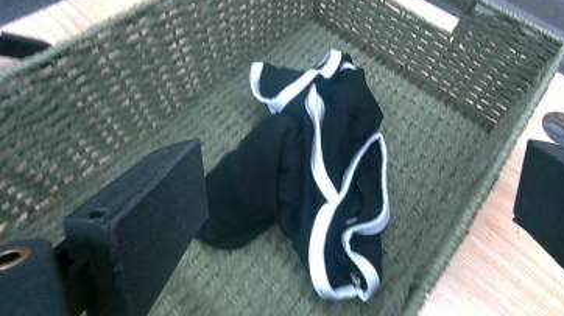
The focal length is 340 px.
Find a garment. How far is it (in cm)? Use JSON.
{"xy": [299, 179], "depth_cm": 24.2}
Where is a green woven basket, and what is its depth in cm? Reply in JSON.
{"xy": [139, 86], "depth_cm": 27.3}
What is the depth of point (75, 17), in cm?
38.9
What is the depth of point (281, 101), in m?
0.27
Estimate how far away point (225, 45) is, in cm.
32.7
